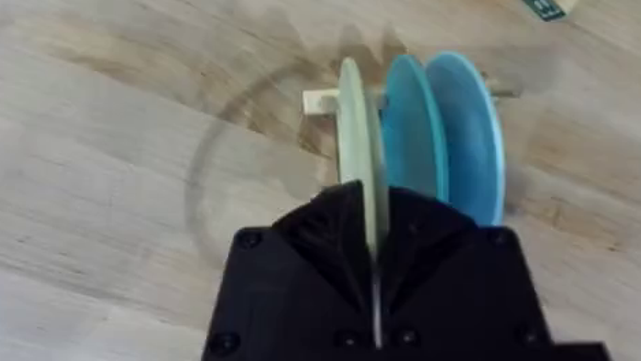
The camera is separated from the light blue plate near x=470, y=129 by 0.228 meters.
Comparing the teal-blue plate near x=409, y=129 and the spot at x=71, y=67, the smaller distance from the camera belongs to the teal-blue plate near x=409, y=129.
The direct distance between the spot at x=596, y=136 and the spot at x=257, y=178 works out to 0.238 meters.
